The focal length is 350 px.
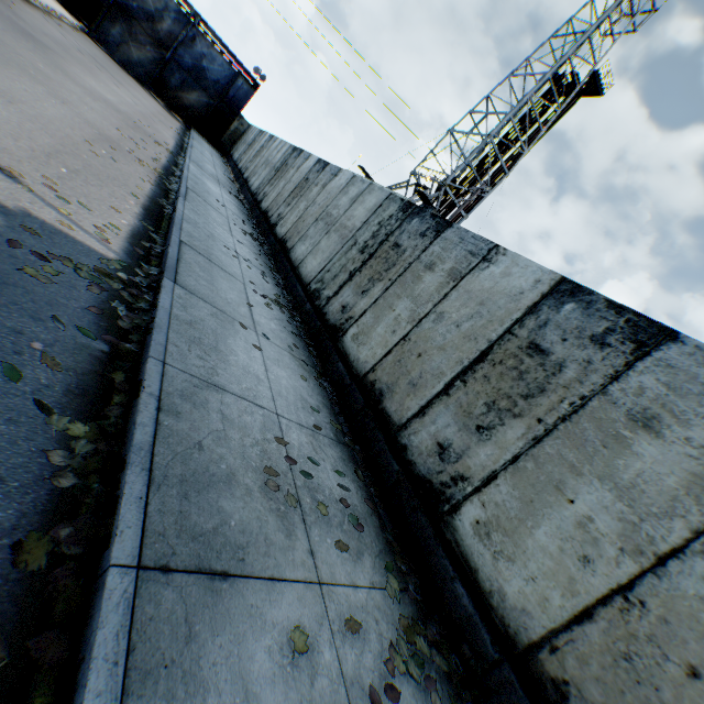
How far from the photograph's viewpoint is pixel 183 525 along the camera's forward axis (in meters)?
2.18

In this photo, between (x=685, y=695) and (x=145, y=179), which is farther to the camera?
(x=145, y=179)

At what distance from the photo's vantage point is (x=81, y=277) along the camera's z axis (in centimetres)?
361

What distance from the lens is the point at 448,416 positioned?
433 cm

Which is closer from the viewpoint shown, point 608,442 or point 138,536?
point 138,536

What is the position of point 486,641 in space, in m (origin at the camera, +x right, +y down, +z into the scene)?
(1.16, 2.49, 3.02)

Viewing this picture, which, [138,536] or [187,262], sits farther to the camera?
[187,262]

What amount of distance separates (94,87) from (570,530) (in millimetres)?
16883

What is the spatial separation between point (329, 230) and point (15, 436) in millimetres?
8107

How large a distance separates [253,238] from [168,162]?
385 cm

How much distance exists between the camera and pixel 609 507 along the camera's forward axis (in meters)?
2.94

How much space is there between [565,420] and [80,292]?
16.1 ft

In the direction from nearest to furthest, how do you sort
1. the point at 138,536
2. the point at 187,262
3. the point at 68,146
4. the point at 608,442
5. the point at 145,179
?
the point at 138,536, the point at 608,442, the point at 187,262, the point at 68,146, the point at 145,179

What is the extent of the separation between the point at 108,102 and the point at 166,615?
15.2 metres

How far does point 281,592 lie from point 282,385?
8.82ft

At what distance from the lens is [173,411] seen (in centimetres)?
284

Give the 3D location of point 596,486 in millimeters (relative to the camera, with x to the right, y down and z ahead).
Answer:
(2128, 1172, 3061)

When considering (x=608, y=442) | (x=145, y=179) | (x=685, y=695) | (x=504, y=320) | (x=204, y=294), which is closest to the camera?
(x=685, y=695)

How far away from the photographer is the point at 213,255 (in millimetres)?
6805

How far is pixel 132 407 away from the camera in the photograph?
276cm

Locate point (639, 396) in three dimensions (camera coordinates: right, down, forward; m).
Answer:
(2.58, 0.40, 3.16)

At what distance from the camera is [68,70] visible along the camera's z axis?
10.6 m

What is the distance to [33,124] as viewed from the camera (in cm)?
561
